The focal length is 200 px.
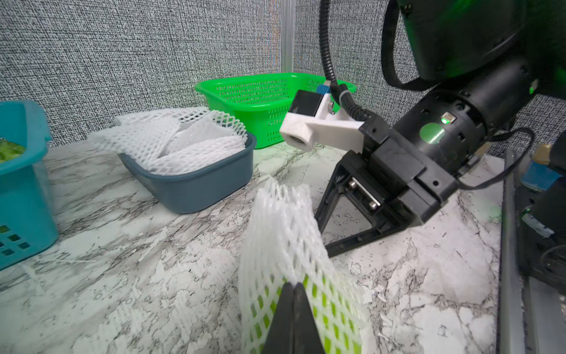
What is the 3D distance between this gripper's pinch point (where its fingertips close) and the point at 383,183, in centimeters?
9.0

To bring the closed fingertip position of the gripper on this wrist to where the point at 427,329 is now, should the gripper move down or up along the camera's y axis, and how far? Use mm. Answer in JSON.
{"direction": "down", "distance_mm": 71}

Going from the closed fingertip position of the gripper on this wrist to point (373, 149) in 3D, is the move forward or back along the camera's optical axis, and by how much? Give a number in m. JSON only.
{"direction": "forward", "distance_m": 0.043}

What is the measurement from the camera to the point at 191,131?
0.911 ft

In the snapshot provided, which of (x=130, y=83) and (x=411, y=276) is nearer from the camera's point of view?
(x=411, y=276)

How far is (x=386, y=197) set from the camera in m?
0.136

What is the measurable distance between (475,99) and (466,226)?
21.1cm

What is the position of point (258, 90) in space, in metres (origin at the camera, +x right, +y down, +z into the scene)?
(-0.093, -0.253, 0.594)

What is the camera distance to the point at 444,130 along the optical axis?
5.28 inches

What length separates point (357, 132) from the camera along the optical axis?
0.155 m

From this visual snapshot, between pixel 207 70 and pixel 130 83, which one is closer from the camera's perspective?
pixel 130 83

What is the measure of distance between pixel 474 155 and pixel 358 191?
8.8 centimetres

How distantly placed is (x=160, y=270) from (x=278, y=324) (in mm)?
190

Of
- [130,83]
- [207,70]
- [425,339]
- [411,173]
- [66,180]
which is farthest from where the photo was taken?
[207,70]

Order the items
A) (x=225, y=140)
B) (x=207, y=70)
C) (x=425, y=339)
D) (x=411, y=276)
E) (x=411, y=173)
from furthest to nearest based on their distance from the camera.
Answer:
(x=207, y=70) > (x=225, y=140) > (x=411, y=276) > (x=425, y=339) > (x=411, y=173)

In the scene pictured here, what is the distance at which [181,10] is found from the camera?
512 millimetres

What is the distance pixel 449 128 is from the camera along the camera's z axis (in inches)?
5.28

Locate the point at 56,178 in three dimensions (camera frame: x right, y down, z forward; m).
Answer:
(-0.374, -0.004, 0.317)

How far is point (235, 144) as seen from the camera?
29.1cm

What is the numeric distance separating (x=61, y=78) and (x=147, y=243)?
0.443 m

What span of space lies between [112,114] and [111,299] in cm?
48.0

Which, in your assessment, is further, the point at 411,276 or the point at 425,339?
the point at 411,276

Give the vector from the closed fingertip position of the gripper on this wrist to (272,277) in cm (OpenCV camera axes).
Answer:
(-0.8, -0.5, 0.4)

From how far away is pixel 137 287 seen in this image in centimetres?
18.8

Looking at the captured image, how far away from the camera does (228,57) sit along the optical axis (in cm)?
64.5

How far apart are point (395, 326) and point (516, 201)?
0.973 feet

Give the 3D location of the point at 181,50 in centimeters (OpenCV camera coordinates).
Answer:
(-29.7, -33.4, 54.3)
